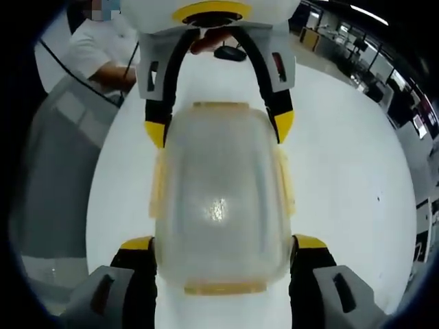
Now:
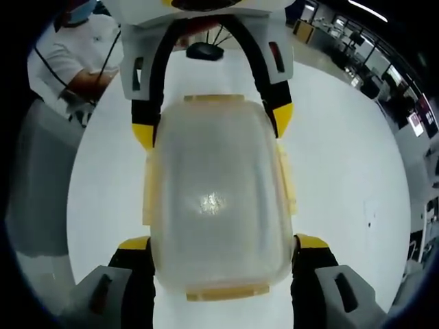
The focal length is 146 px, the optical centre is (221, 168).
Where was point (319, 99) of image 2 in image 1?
[325, 96]
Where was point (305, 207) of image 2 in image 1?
[322, 173]
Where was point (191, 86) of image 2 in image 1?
[223, 78]
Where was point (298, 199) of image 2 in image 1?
[316, 166]
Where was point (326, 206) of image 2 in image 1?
[338, 176]
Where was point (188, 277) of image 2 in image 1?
[249, 201]
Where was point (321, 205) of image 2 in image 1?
[334, 174]
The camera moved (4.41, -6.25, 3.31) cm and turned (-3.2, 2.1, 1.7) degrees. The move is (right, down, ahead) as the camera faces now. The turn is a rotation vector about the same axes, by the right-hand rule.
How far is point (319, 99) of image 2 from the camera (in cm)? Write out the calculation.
In image 1: (325, 96)
Lens distortion: too large to triangulate
Depth ≈ 26.8 cm
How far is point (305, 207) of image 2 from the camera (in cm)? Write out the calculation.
In image 1: (322, 173)
Lens distortion: too large to triangulate
Depth ≈ 17.5 cm
